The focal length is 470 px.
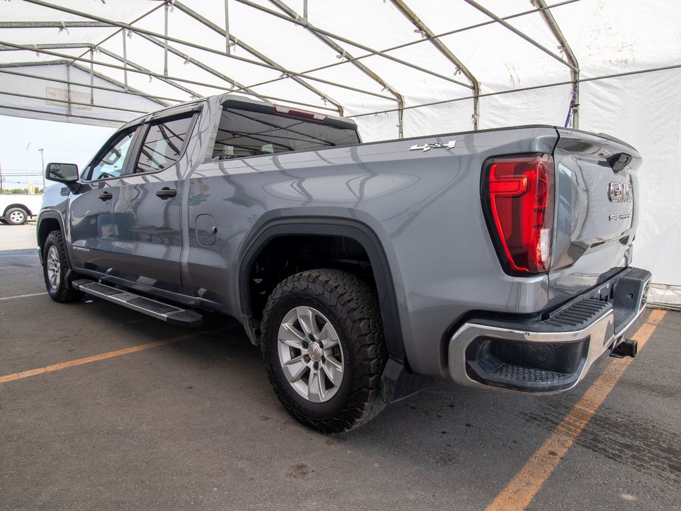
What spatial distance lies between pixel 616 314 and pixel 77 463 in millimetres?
2884

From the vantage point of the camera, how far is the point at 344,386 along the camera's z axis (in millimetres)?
2334

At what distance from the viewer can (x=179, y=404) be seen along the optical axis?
9.54 ft

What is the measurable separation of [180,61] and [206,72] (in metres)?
0.61

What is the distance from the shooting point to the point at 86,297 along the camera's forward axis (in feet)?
19.1

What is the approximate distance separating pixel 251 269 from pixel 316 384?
0.84 m

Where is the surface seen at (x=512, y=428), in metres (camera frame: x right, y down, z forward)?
(0.98, 0.98, 2.68)

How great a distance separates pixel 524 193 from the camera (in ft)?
5.89

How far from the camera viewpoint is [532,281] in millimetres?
1820

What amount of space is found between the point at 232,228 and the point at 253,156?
1.51 feet

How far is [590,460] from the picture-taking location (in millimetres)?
2340

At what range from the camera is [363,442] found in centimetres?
251

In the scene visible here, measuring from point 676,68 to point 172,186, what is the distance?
6305 mm

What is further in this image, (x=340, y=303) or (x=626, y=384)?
(x=626, y=384)

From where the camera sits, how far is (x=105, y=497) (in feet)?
6.63

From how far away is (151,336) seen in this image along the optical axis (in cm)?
433

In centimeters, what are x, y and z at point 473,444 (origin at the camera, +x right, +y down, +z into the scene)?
(71, 100, 251)

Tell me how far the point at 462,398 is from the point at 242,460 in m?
1.50

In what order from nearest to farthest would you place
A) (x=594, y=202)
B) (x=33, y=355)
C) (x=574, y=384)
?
(x=574, y=384)
(x=594, y=202)
(x=33, y=355)

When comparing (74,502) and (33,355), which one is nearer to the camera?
(74,502)

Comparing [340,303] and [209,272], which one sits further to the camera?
[209,272]

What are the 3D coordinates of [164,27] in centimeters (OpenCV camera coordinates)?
(-323, -419, 869)

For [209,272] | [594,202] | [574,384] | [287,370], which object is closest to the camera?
[574,384]
